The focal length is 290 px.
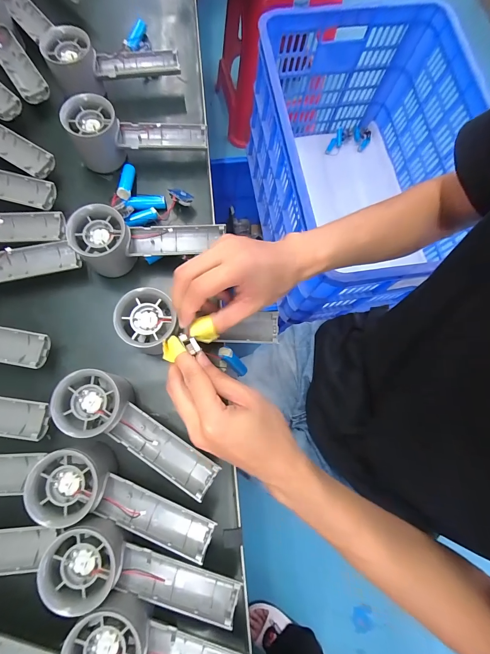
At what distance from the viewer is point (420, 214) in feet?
1.080

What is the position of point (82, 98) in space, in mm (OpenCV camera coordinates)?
(-181, -249, 305)

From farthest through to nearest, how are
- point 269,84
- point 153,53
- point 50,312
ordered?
1. point 269,84
2. point 153,53
3. point 50,312

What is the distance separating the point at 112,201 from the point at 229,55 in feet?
4.156

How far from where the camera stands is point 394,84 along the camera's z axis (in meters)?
0.765

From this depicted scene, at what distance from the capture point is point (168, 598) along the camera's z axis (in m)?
0.233

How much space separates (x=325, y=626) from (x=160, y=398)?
102.6cm

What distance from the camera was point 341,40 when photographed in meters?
0.648

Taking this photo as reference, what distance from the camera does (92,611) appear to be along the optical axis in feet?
0.660

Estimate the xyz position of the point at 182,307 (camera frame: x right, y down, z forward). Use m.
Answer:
(-0.055, -0.016, 0.241)

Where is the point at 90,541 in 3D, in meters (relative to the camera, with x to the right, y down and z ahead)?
(-0.127, 0.175, 0.222)

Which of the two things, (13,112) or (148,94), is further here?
(148,94)

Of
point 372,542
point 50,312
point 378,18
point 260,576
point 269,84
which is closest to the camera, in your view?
point 372,542

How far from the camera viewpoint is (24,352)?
0.273 meters

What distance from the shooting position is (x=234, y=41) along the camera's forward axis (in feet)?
3.772

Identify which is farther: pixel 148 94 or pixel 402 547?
pixel 148 94

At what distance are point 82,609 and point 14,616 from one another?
0.334ft

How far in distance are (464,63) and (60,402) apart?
0.898 metres

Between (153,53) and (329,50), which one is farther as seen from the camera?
(329,50)

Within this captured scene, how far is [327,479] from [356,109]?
0.941m

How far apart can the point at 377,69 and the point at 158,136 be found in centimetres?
68.4

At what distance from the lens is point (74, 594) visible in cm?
21.1

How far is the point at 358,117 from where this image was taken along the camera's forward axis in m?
0.836
